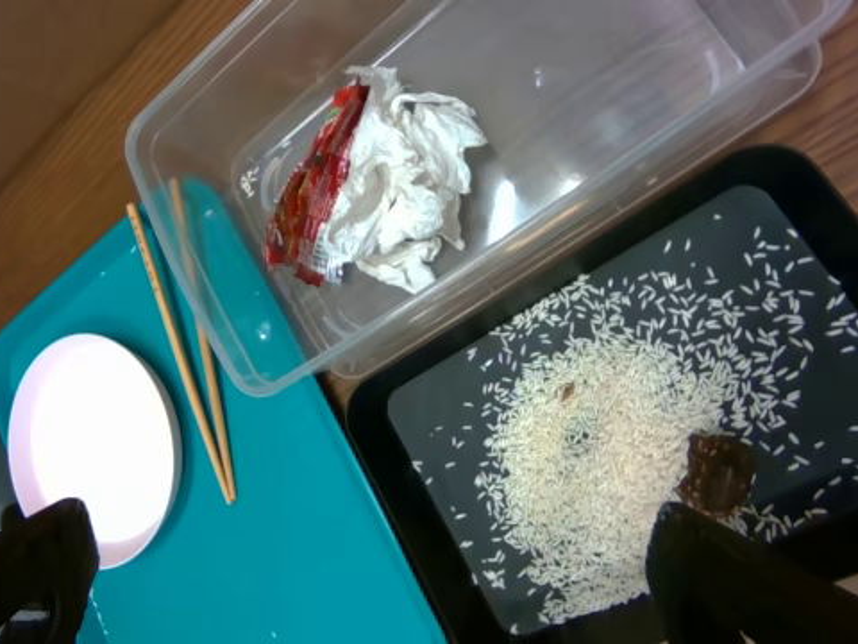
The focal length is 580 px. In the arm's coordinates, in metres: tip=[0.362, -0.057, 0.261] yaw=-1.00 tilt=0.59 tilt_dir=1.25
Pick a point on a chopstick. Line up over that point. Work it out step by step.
Chopstick: at (172, 333)
Going straight down, the gripper lands at: (544, 389)
Gap right in the picture ≈ -0.268 m
Gap up in the picture ≈ 0.030 m
Picture right, in the arm's axes = (cos(yaw), sin(yaw)) = (cos(-1.00), sin(-1.00)) = (0.540, -0.841)
Picture up, in the arm's axes = (-sin(yaw), cos(yaw)) = (0.841, 0.540)
Move = gap right × picture right + gap up × picture up = -0.268 × (0.540, -0.841) + 0.030 × (0.841, 0.540) = (-0.119, 0.242) m
New position = tip + move = (0.362, -0.057) + (-0.119, 0.242) = (0.243, 0.185) m
Length of the move = √((-0.119)² + 0.242²) = 0.270 m
Already lined up (within 0.02 m)? 0.270 ≥ 0.02, so no
